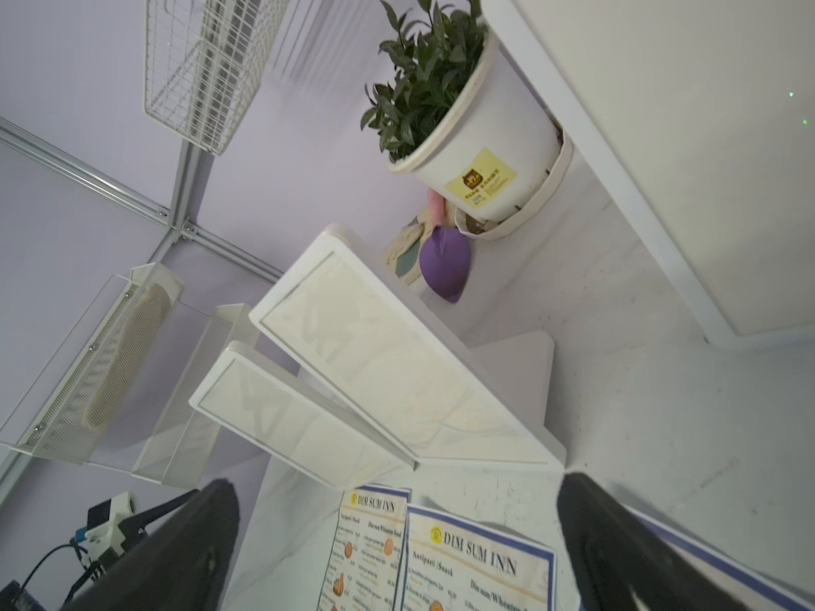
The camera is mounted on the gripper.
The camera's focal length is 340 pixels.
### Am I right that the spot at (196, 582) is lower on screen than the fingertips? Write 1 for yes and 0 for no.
1

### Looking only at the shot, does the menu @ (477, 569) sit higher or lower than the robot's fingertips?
lower

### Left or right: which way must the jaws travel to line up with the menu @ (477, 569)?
right

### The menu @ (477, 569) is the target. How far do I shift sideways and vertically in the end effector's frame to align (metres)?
right by 0.061 metres, then down by 0.199 metres

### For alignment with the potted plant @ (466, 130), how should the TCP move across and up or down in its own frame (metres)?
right by 0.065 metres, then up by 0.076 metres

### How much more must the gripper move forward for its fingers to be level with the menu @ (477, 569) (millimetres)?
84 millimetres

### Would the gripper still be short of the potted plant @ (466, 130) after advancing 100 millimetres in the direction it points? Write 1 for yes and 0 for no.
1

